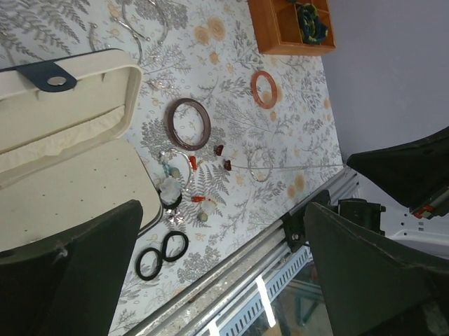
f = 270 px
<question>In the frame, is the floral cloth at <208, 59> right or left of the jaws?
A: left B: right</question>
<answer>A</answer>
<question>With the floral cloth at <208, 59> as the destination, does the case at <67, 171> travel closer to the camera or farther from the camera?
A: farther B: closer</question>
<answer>A</answer>
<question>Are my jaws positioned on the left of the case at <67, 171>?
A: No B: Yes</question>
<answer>A</answer>
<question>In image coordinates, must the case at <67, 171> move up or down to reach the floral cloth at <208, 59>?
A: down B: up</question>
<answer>B</answer>
